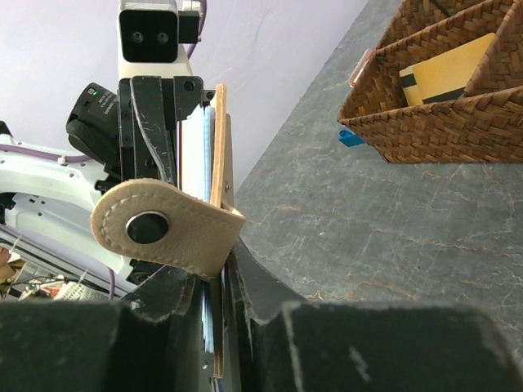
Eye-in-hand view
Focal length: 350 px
To grasp the basket at column 500, row 126, the jaws have to slide right.
For the fingertips to be even with the basket at column 500, row 126, the arm must advance 4.0 inches.
